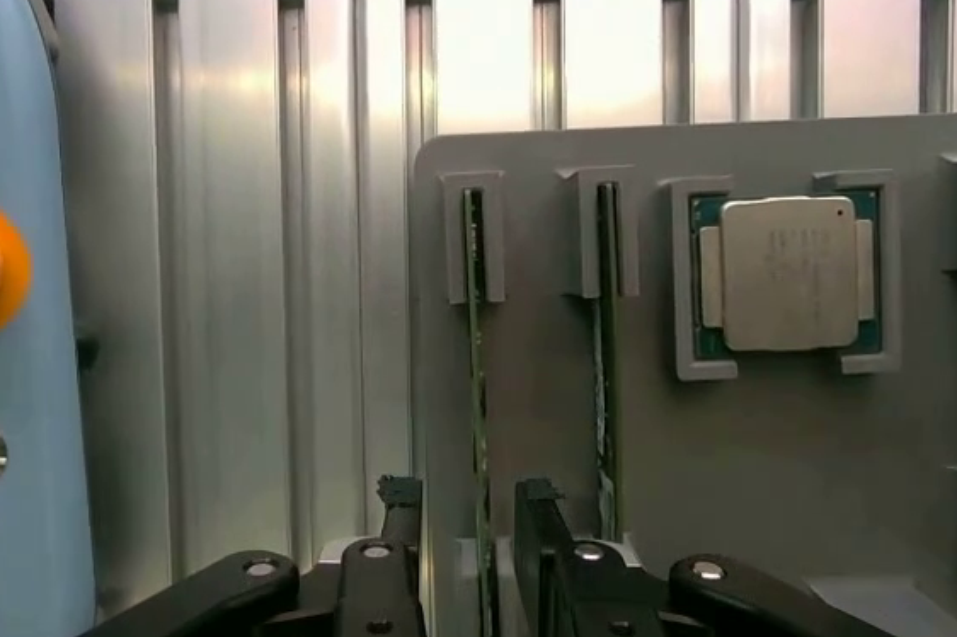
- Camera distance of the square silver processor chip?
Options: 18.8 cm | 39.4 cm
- 18.8 cm
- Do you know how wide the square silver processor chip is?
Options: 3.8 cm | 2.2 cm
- 3.8 cm
